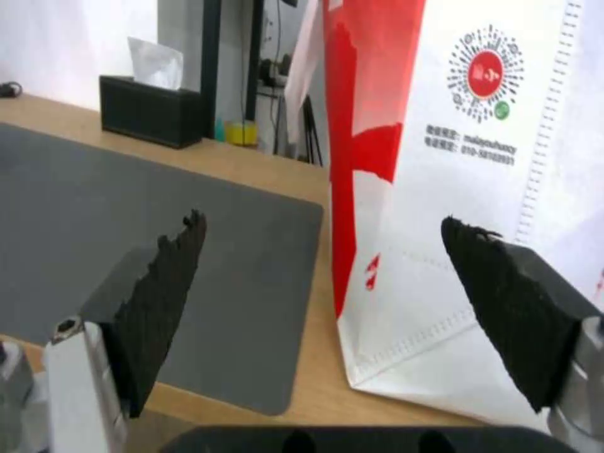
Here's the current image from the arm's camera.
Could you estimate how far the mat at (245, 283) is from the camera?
342 millimeters
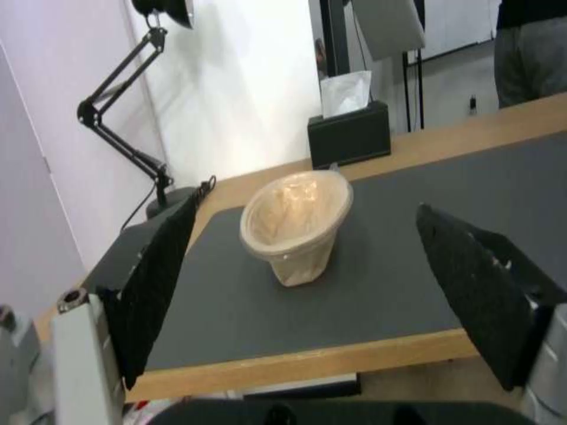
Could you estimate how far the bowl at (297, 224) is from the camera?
458 millimeters
